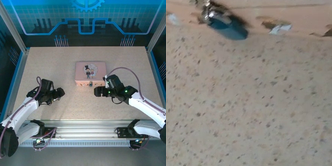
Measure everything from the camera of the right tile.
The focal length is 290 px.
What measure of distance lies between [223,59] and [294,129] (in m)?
0.09

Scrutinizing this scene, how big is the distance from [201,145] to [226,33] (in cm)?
9.8

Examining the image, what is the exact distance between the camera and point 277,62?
0.25 m

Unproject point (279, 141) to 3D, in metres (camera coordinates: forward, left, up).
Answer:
(0.233, -0.023, -0.046)

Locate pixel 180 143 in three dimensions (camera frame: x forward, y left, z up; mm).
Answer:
(255, 62, -54)

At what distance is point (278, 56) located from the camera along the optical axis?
0.809 ft

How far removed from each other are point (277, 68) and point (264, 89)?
0.066 feet

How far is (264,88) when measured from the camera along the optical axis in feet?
0.80

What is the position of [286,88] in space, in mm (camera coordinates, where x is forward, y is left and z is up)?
(239, -29, -5)

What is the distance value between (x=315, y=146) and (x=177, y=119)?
12.1 centimetres

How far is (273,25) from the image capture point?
0.742ft

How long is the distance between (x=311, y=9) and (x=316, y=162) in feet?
0.36

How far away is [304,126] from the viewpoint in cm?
23.0

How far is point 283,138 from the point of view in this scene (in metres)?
0.23

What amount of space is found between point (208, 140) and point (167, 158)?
0.04m

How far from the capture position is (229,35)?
9.37 inches

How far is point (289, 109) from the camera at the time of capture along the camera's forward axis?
0.773 ft

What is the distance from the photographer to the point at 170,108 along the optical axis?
0.27 meters
